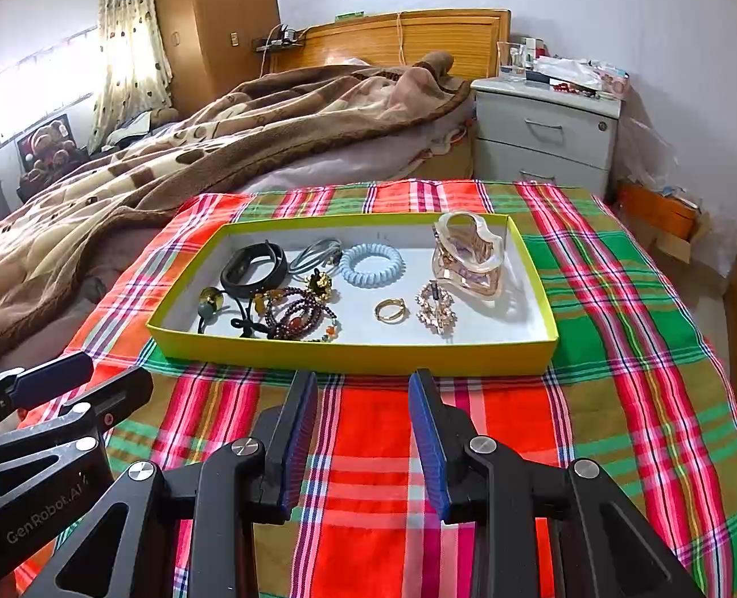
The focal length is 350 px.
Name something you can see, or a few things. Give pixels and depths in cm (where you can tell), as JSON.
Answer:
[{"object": "shallow yellow tray", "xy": [357, 357], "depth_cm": 20.1}, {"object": "bead bracelets", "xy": [300, 314]}, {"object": "ring", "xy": [391, 310]}, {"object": "plaid cloth", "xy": [619, 308], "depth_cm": 22.9}]

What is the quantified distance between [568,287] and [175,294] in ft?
1.06

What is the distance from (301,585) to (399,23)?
1.65 metres

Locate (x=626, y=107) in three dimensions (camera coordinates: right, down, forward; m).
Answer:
(0.825, -0.600, 0.756)

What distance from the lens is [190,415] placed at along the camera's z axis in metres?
0.20

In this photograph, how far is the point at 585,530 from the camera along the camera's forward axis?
4.7 centimetres

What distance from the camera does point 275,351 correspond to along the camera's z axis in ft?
0.68

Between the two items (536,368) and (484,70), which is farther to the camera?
(484,70)

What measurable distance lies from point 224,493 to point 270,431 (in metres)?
0.03

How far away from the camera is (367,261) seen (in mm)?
305

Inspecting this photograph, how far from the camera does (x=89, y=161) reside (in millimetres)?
1432

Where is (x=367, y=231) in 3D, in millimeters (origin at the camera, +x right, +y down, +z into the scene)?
(0, -62, 315)

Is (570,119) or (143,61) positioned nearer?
(570,119)

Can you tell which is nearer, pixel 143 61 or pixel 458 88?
pixel 458 88

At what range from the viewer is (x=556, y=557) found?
5.5cm

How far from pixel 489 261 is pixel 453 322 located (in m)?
0.05

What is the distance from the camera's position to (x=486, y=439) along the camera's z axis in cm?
7.9

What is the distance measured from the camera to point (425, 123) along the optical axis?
2.316ft
